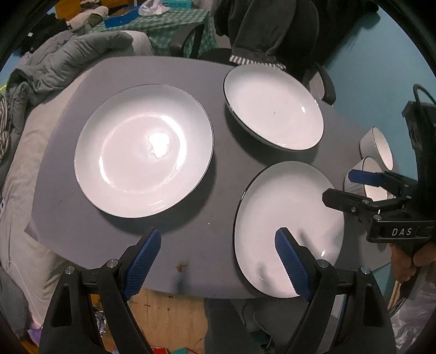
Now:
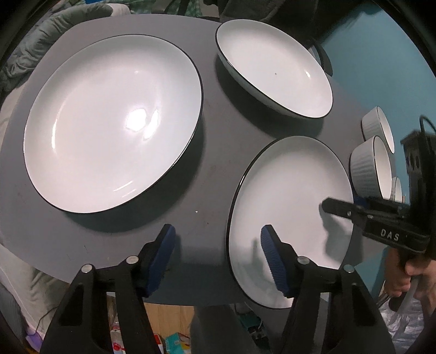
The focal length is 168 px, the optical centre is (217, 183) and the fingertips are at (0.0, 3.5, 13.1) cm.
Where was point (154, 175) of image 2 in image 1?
[179, 196]
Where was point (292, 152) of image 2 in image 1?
[287, 175]
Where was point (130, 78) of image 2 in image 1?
[157, 121]
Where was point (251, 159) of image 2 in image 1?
[250, 180]
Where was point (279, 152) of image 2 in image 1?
[275, 175]
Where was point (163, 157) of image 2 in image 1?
[185, 183]
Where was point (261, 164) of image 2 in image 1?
[259, 183]
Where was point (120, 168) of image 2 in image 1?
[152, 190]
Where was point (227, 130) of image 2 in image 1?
[232, 163]
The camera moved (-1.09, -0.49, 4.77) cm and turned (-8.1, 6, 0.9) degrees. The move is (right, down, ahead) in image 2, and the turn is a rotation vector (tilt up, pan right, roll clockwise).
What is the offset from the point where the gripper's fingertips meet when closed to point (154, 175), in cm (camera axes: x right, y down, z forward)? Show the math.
In image 1: (179, 196)
Lens distortion: small
Corrected for the turn = (179, 196) rotated by (8.1, -6, -0.9) degrees = (160, 173)
Disparity in x = 160 - 154 = 6 px, too small to triangulate
Depth by eye ≈ 11.3 cm
Right of the camera ≈ -4.5 cm
Down from the camera ≈ -0.6 cm
Offset = (right, down, depth) - fingertips = (-4.5, -0.6, 11.3) - (0.0, 3.5, 13.1) = (-4.5, -4.1, -1.8) cm
Between the fingers? no
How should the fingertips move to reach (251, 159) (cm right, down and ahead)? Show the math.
In image 1: (250, 180)
Lens distortion: small
Corrected for the turn = (250, 180) rotated by (8.1, -6, -0.9) degrees = (232, 156)
Disparity in x = 232 - 251 = -19 px
Pixels from centre = 232 - 217 = 15 px
Depth = (focal length * move right - pixels from centre * move ahead) / disparity = (168 * (-1.09) - 15 * 4.77) / (-19) = (-183.12 - 71.55) / (-19) = -254.67 / (-19) = 13.4 cm
Right of the camera = (x - centre x) * depth / focal length = (251 - 217) * 13.4 / 168 = 2.7 cm
Down from the camera = (y - centre y) * depth / focal length = (159 - 183) * 13.4 / 168 = -1.9 cm
Offset = (right, down, depth) - fingertips = (2.7, -1.9, 13.4) - (0.0, 3.5, 13.1) = (2.7, -5.4, 0.3) cm
Between the fingers? no
